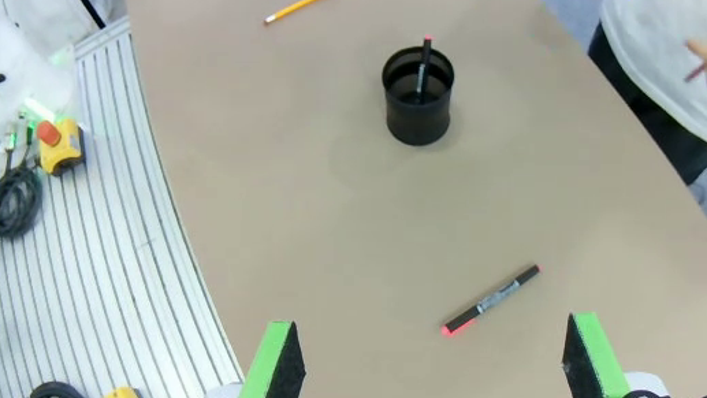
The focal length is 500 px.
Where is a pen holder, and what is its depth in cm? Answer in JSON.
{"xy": [417, 115], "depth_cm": 56.0}
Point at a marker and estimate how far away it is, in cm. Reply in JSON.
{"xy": [499, 296], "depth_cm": 54.8}
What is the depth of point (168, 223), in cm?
72.7
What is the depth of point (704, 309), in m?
0.55
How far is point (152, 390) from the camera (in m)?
0.63
